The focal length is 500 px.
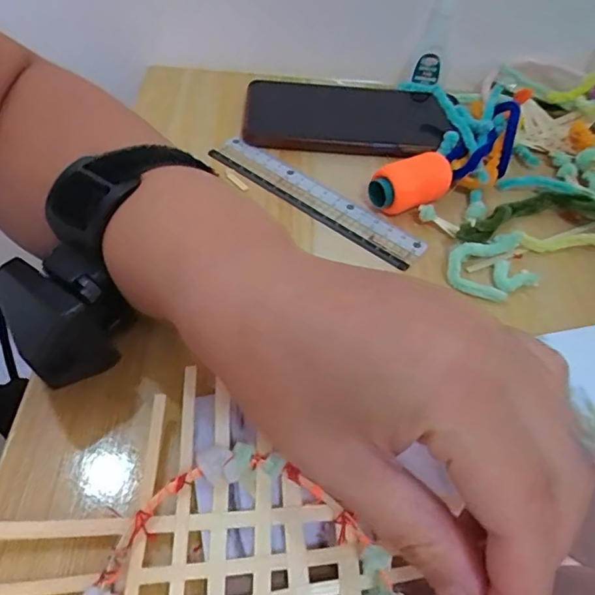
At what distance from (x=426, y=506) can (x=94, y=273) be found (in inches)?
6.04

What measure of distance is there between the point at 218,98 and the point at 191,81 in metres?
0.045

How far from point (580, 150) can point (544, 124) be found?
0.139ft

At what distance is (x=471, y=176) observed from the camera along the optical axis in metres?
0.333

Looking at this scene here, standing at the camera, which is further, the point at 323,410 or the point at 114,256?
the point at 114,256

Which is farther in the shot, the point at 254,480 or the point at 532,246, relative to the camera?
the point at 532,246

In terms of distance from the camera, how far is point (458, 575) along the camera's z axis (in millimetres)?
136

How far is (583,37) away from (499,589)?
0.413 metres

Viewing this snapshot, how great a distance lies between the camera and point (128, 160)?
0.681 feet

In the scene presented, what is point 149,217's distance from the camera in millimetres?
189

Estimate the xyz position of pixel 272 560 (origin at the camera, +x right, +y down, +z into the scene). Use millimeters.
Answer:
(-9, 94, 179)

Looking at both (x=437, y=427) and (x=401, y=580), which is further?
(x=401, y=580)

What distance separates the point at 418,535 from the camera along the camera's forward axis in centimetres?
13.8

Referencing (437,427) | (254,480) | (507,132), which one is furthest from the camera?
(507,132)

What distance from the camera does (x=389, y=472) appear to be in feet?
0.461

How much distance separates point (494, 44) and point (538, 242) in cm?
19.6

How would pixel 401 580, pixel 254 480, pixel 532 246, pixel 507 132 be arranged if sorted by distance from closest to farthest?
pixel 401 580 < pixel 254 480 < pixel 532 246 < pixel 507 132

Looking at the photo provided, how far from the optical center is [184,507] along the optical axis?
18.9 cm

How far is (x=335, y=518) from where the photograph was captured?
0.605ft

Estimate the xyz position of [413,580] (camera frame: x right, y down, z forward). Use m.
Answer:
(0.040, 0.096, 0.171)

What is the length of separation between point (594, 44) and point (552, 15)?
94mm

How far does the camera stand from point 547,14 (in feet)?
1.086

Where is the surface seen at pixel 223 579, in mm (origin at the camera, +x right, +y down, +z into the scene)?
(-26, 98, 176)
